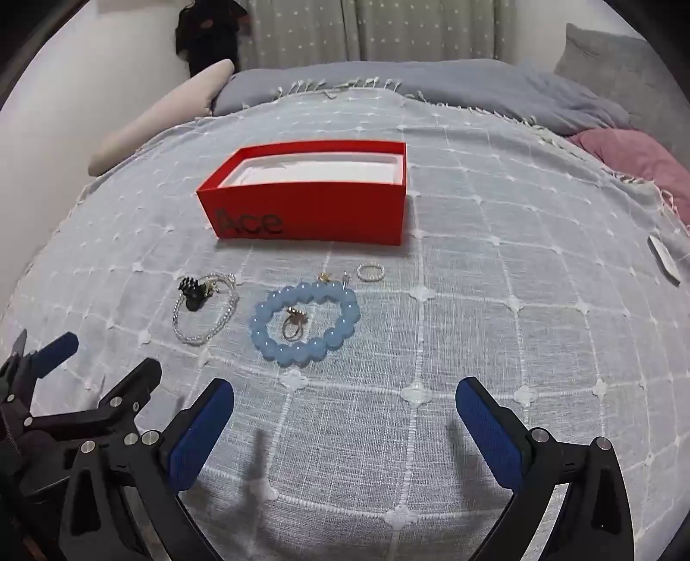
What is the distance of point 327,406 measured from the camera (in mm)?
135

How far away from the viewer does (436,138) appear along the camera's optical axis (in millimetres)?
351

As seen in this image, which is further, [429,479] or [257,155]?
[257,155]

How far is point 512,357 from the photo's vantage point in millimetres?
149

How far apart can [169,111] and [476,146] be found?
85.4 cm

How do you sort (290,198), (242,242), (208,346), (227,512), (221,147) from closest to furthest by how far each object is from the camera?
1. (227,512)
2. (208,346)
3. (290,198)
4. (242,242)
5. (221,147)

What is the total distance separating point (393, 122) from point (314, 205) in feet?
1.228

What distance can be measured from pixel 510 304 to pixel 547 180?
33.1 centimetres

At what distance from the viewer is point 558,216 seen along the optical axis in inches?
10.19

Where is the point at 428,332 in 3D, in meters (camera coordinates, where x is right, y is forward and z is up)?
(0.052, 0.161, -0.018)

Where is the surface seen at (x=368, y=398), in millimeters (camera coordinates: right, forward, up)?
(12, 138, -51)

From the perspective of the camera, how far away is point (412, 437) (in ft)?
0.406

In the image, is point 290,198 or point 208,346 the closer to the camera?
point 208,346

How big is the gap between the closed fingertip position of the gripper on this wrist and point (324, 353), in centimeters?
3.0

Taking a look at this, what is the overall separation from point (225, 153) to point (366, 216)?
291 millimetres

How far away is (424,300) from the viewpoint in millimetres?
175

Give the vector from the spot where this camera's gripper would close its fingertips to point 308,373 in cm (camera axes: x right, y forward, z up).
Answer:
(-2.3, 1.8, -0.3)

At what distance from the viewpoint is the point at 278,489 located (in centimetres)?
10.8

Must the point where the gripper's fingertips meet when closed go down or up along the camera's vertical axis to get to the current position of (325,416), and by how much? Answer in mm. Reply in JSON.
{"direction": "down", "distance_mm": 23}

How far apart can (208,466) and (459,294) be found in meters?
0.195

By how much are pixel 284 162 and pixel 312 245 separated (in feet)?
0.312

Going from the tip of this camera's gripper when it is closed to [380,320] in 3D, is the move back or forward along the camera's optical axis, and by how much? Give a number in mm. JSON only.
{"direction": "forward", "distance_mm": 38}

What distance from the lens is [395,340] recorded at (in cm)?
15.8

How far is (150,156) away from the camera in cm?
37.6

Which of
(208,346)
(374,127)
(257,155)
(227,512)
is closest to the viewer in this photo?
(227,512)

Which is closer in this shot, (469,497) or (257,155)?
(469,497)

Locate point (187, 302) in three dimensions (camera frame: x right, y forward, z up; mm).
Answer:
(-120, 175, 1)
